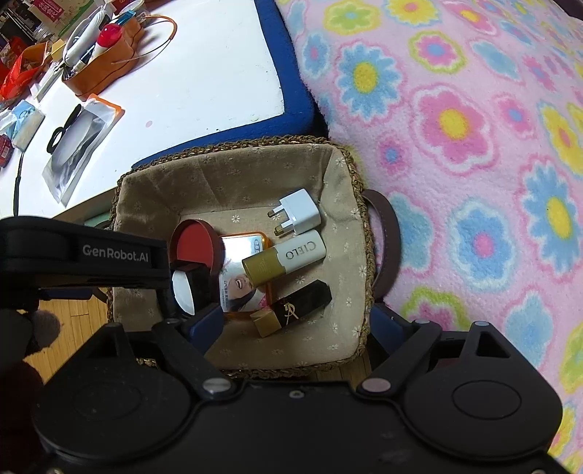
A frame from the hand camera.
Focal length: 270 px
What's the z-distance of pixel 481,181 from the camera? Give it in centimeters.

14.7 cm

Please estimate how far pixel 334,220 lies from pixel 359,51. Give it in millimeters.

156 mm

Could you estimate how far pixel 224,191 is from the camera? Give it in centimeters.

27.2 cm

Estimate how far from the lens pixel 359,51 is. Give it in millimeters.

190 mm

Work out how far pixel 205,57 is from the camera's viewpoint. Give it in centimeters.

29.9 cm

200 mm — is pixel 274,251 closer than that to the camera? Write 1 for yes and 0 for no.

0

